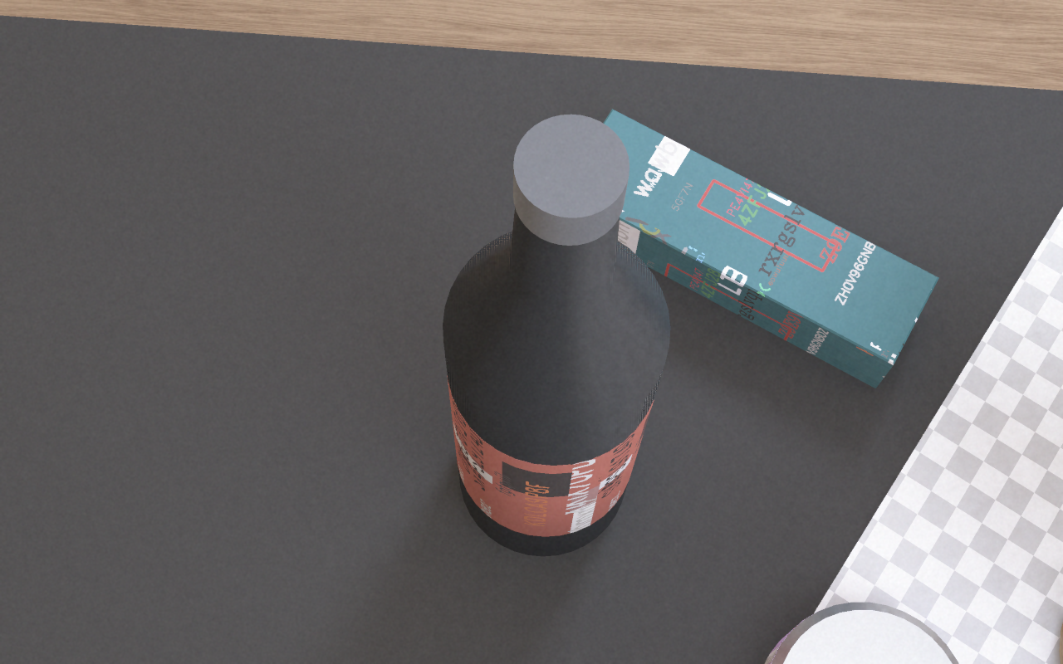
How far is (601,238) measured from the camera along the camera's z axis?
15.10 inches

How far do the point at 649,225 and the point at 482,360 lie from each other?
0.22 meters

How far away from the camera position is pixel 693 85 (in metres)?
0.72

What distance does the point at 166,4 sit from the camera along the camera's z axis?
1.67m

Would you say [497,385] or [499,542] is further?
[499,542]

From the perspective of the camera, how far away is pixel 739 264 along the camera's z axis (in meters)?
0.65

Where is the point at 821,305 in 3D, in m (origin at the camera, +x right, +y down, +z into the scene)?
(0.131, -0.012, 0.644)

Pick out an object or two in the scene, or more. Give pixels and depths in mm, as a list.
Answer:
- bottle [555, 348]: 433 mm

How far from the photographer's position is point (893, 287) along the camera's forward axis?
648mm

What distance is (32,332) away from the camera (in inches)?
26.36

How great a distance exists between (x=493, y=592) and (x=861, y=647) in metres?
0.16

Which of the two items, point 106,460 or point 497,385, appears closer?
point 497,385

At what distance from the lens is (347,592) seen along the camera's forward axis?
0.63m

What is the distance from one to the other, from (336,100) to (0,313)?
0.629 ft

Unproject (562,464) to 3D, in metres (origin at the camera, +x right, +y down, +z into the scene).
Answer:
(0.011, 0.046, 0.495)

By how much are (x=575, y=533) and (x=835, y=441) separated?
13.7 cm

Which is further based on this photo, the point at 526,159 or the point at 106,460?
the point at 106,460

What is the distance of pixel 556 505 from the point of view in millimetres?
550
